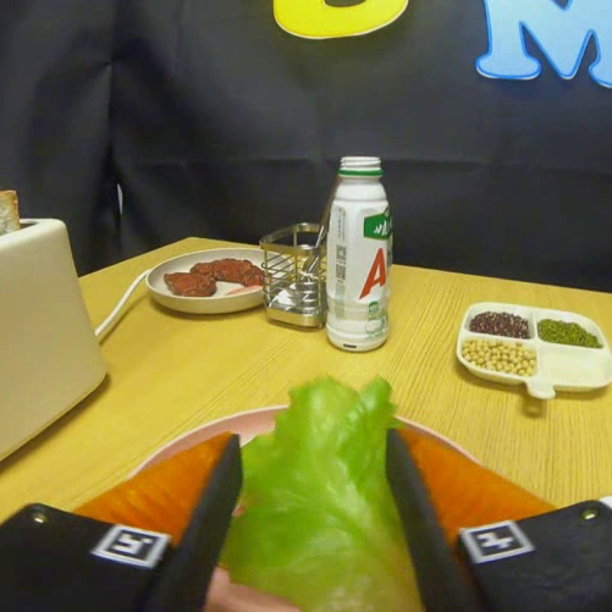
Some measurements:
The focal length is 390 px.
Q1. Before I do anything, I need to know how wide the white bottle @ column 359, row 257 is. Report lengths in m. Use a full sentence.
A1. The span of the white bottle @ column 359, row 257 from edge to edge is 0.057 meters.

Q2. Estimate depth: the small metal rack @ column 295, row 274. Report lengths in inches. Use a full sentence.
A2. The small metal rack @ column 295, row 274 is at a depth of 15.8 inches.

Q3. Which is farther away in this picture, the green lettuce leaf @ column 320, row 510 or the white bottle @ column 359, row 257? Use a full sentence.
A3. In terms of distance to the camera, between the green lettuce leaf @ column 320, row 510 and the white bottle @ column 359, row 257 the larger belongs to the white bottle.

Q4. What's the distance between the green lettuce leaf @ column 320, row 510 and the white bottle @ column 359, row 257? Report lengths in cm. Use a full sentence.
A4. The distance of the green lettuce leaf @ column 320, row 510 from the white bottle @ column 359, row 257 is about 24.6 centimeters.

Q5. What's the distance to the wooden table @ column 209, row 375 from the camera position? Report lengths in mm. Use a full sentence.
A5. Measured from the camera, the wooden table @ column 209, row 375 is 329 millimeters away.

